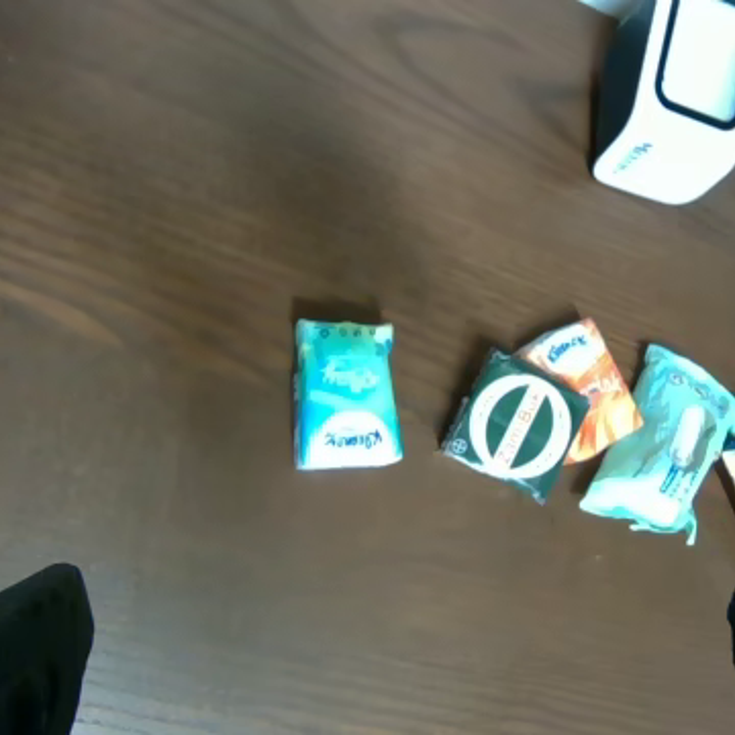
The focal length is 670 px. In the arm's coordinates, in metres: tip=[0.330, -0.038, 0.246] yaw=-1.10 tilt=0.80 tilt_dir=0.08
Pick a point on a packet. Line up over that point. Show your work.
Packet: pixel (656, 462)
Where the gripper would land: (211, 564)
Gap right in the picture ≈ 0.240 m
Gap up in the picture ≈ 0.059 m
Picture right, in the arm's axes = (cos(yaw), sin(yaw)) = (cos(-1.10), sin(-1.10)) = (0.454, -0.891)
Picture up, in the arm's axes = (-sin(yaw), cos(yaw)) = (0.891, 0.454)
Move = gap right * picture right + gap up * picture up = 0.240 * (0.454, -0.891) + 0.059 * (0.891, 0.454) = (0.162, -0.187) m
Target = tip + move = (0.330, -0.038) + (0.162, -0.187) = (0.492, -0.225) m
Length of the move = sqrt(0.162^2 + (-0.187)^2) = 0.247 m
Lined up already (within 0.02 m)? 0.247 >= 0.02, so no
